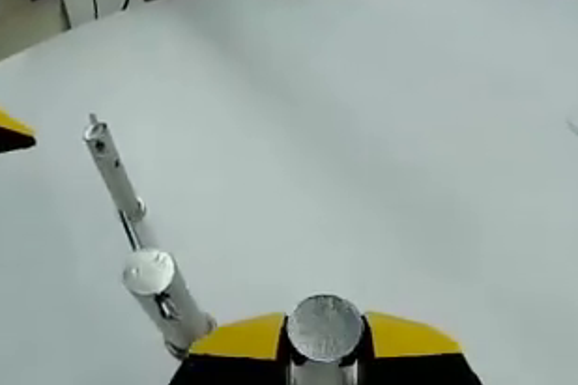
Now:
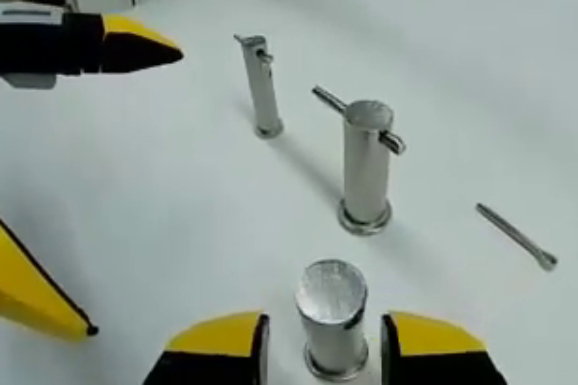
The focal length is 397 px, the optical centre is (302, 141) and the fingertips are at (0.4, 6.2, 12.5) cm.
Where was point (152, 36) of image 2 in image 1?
[0, 121]
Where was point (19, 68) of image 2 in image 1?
out of view
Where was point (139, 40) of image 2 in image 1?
out of view
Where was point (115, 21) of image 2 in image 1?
out of view
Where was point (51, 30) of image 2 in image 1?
out of view
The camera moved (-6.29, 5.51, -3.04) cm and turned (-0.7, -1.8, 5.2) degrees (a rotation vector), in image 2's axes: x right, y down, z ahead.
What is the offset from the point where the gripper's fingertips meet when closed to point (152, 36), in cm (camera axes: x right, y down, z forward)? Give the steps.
Same point in image 1: (0, 121)
Lens distortion: too large to triangulate
Estimated depth ≈ 19.5 cm
Right of the camera ≈ -7.9 cm
Down from the camera ≈ -5.6 cm
From the fingertips = (right, down, depth) - fingertips = (-7.9, -5.6, 19.5) - (0.4, 6.2, 12.5) = (-8.3, -11.8, 7.0) cm
Between the fingers? no
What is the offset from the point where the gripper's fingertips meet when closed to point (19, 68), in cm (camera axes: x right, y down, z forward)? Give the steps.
Same point in image 1: out of view, so can't triangulate
Estimated depth ≈ 15.9 cm
Right of the camera ≈ -14.1 cm
Down from the camera ≈ -3.7 cm
From the fingertips = (right, down, depth) - fingertips = (-14.1, -3.7, 15.9) - (0.4, 6.2, 12.5) = (-14.5, -9.9, 3.4) cm
Between the fingers? no
